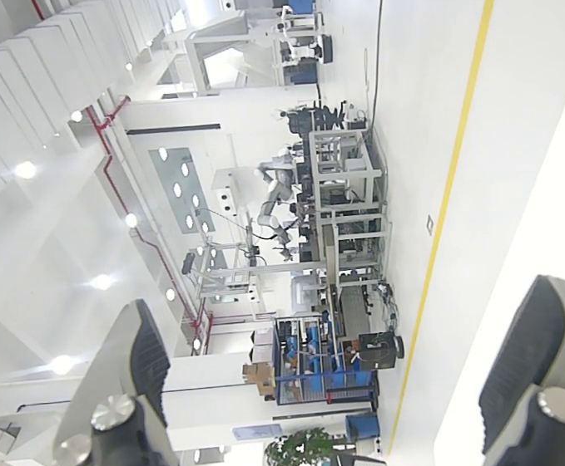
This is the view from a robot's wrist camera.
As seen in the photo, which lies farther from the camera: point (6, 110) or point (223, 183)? point (223, 183)
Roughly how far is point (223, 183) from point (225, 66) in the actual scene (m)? 1.87 metres
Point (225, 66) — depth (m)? 6.57 metres
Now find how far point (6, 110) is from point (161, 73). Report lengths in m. 3.30 metres
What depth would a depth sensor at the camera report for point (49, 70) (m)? 4.51 metres
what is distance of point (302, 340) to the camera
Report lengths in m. 5.33 metres
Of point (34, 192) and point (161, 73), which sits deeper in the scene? point (161, 73)
